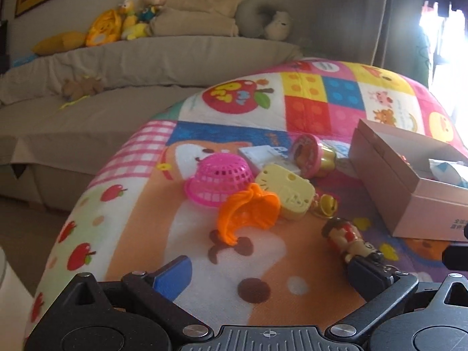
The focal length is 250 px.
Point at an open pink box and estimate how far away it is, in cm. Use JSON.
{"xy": [402, 184], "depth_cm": 22.0}
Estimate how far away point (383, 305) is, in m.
0.07
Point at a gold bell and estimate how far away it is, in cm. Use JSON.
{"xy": [326, 206], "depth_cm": 24.0}
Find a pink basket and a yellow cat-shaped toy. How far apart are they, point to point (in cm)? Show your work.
Pink basket: at (218, 176), depth ≈ 23.4 cm
Yellow cat-shaped toy: at (287, 186), depth ≈ 23.2 cm
Difference in the image plane ≈ 6.6 cm
Depth difference = 23.4 - 23.2 = 0.2 cm
Distance = √(difference in the image plane² + depth difference²) = √(6.6² + 0.2²) = 6.6 cm
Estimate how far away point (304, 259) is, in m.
0.20
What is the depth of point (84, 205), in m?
0.22
